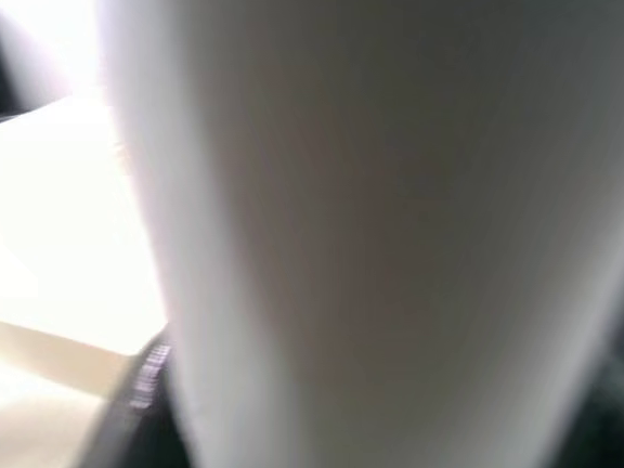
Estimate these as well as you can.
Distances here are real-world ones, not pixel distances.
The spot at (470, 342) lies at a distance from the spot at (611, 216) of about 2.7cm.
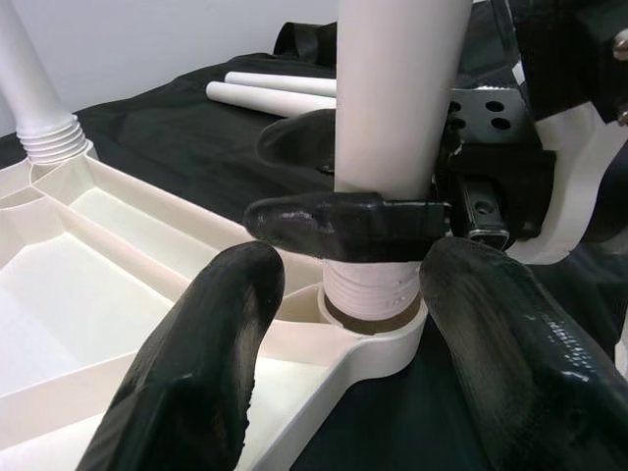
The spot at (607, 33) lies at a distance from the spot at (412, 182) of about 6.4cm.
